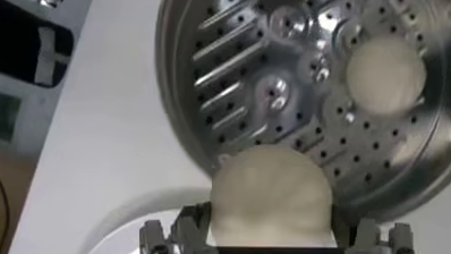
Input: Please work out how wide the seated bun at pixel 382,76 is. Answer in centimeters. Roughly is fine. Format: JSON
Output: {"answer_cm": 7}
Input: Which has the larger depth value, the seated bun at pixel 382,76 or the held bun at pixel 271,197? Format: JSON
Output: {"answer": "seated bun"}
